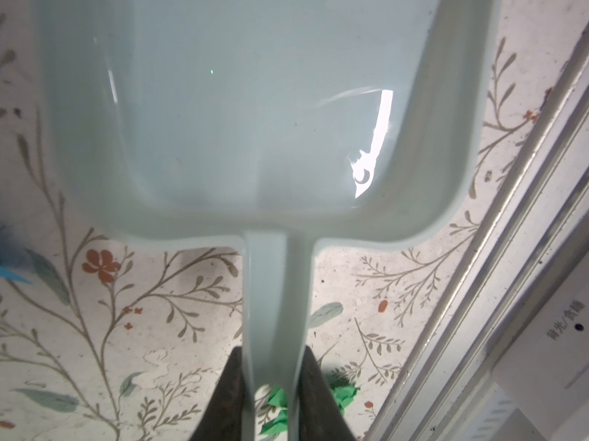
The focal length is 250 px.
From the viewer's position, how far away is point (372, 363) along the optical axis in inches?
6.74

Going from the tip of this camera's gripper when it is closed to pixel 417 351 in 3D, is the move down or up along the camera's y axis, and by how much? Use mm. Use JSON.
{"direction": "down", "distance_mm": 33}

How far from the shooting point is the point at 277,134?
0.095m

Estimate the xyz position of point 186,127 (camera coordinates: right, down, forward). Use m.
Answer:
(-0.040, -0.032, 0.087)

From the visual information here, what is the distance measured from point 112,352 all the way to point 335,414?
12.0 centimetres

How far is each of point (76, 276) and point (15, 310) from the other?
0.110ft

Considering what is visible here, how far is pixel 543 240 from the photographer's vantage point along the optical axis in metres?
0.161

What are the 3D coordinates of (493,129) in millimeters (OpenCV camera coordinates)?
(90, -39, 123)

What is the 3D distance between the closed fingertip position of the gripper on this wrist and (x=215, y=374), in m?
0.070

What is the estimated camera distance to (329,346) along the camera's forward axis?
155 millimetres

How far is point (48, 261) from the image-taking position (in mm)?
95

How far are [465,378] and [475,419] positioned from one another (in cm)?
5.6

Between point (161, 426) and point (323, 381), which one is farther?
point (161, 426)

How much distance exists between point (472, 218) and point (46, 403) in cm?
24.9

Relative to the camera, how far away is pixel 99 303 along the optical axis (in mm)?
108

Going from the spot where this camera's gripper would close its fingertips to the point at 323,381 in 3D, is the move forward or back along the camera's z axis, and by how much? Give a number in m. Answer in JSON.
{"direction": "back", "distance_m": 0.019}

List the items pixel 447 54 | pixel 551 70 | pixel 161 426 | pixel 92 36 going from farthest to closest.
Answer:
1. pixel 161 426
2. pixel 551 70
3. pixel 447 54
4. pixel 92 36

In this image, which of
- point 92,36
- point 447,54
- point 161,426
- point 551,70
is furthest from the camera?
point 161,426

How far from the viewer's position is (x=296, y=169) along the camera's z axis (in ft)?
0.329

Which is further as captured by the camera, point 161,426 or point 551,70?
point 161,426

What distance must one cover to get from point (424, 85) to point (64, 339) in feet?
0.632

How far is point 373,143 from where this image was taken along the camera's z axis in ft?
0.342

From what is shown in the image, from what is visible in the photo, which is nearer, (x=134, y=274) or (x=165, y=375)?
(x=134, y=274)

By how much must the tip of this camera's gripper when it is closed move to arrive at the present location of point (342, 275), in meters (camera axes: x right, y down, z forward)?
(0.035, -0.023, 0.042)

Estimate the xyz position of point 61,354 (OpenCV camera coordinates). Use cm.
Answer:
(-11.7, 6.3, 11.4)

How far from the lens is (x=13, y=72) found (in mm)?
71

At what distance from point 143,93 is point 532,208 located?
0.195 meters
